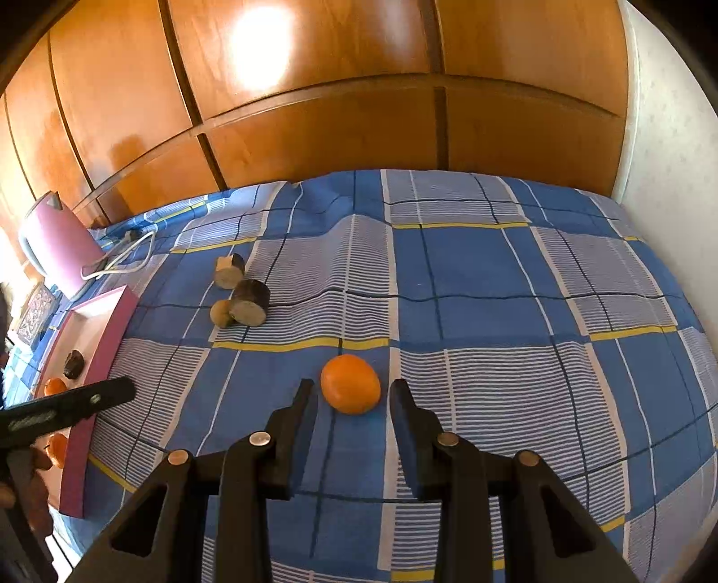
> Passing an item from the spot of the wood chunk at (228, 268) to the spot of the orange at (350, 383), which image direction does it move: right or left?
right
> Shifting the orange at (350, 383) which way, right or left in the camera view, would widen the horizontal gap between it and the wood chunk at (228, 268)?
right
